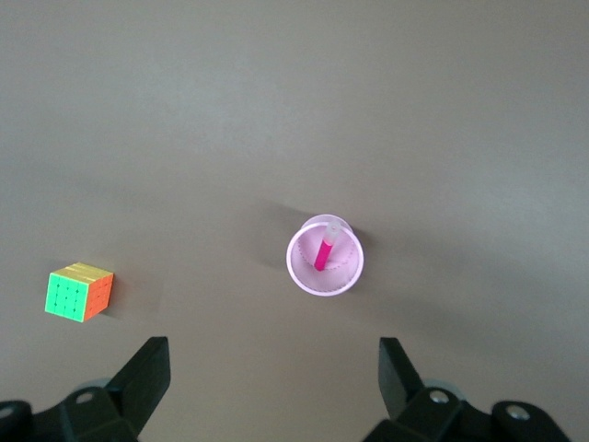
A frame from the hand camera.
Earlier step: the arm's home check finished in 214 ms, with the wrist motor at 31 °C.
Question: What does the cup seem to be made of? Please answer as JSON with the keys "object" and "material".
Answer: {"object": "cup", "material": "plastic"}

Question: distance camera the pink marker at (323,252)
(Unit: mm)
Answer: 452 millimetres

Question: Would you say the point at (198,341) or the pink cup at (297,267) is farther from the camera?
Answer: The point at (198,341)

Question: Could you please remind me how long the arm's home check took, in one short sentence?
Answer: The arm's home check took 214 ms.

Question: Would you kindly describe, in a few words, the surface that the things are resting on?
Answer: A plain, smooth grey surface

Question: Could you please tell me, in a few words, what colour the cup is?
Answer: Light pink

